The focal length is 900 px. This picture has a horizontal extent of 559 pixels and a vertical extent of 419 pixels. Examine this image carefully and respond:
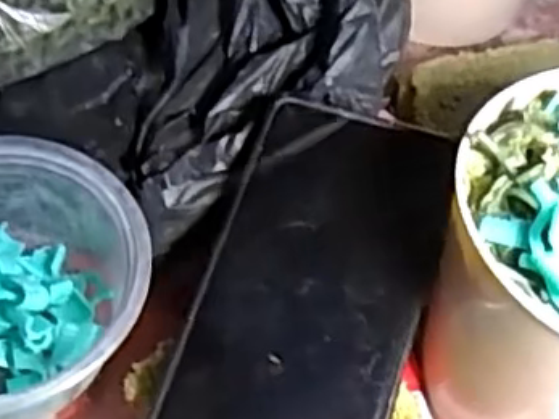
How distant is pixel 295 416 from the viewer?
0.991ft

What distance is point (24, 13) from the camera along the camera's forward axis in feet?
1.25

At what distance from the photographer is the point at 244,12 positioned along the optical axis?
40.3 cm

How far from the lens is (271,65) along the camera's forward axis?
0.39 meters

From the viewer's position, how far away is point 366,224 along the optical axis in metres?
0.34

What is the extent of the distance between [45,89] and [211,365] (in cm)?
17.5

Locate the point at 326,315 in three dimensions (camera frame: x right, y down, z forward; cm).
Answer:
(1.5, 3.6, 31.7)

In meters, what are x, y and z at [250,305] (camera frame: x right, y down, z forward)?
(-0.011, 0.034, 0.319)

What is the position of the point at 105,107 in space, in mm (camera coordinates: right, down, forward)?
(-79, -46, 400)

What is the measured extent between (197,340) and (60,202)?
0.10m

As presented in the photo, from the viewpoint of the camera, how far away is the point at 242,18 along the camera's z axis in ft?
1.32

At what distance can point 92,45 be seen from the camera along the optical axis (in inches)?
16.50

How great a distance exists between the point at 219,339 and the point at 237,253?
0.03m

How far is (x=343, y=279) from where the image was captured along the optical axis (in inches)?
12.73

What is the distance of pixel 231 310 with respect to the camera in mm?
317
